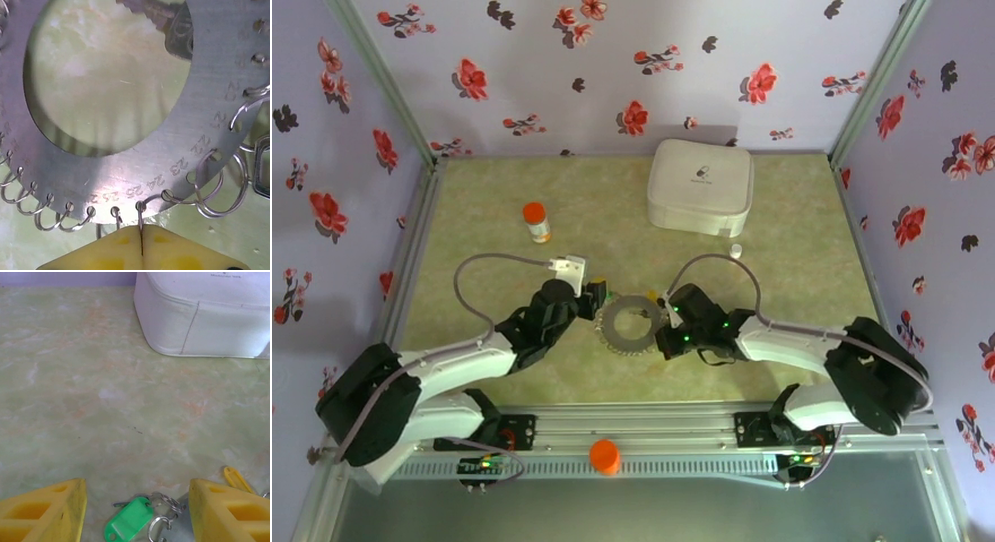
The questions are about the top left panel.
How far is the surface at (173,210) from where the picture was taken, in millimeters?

It's roughly 112 mm from the lens.

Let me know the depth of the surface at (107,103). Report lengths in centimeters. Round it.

12 cm or so.

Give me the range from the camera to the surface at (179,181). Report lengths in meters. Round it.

It's roughly 0.10 m from the lens.

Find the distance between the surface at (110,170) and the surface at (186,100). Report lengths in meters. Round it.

Around 0.04 m.

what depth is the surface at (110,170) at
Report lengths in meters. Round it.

Maybe 0.11 m.

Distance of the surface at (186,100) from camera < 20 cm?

Yes.

